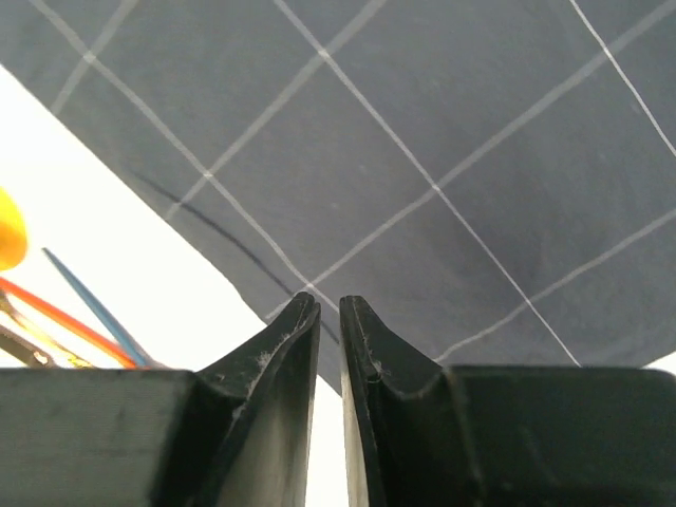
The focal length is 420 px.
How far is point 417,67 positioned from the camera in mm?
203

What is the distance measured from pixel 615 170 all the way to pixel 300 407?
0.674 ft

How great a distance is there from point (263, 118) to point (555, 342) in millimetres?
212

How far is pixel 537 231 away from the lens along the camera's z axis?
8.86 inches

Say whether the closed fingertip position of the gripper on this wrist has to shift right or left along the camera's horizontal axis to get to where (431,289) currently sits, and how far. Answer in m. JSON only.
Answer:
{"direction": "right", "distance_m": 0.058}

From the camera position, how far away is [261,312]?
270 millimetres

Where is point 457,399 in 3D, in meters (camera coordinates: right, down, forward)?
(0.009, 0.011, 0.033)

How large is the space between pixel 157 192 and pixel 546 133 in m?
0.218

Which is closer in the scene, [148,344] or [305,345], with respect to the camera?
[305,345]

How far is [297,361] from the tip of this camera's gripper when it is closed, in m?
0.065

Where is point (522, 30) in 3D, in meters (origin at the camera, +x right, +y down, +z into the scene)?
(0.085, -0.104, 0.191)

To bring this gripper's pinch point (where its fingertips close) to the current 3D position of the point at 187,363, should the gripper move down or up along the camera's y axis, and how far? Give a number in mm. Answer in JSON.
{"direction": "down", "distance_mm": 60}

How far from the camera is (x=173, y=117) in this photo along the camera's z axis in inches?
9.07

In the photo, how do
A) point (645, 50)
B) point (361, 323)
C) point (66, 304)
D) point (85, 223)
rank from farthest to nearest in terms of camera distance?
point (66, 304) → point (85, 223) → point (645, 50) → point (361, 323)

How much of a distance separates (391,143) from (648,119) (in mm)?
122

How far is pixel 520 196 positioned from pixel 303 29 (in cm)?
14.0

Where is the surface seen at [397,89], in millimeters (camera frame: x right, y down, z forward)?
(30, -83, 208)

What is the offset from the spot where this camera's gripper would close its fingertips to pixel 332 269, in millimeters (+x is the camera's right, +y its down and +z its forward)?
(-1, -10, 102)

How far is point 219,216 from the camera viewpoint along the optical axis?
0.249 meters

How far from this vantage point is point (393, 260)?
0.243 m

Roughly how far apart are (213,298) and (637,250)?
24.9cm

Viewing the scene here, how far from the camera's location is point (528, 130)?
20.7 cm

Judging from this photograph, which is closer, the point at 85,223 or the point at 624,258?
the point at 624,258

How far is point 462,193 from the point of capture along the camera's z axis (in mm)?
223

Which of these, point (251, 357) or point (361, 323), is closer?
point (251, 357)

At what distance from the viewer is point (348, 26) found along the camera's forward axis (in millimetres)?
201

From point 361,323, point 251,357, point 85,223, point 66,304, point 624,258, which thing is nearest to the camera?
point 251,357
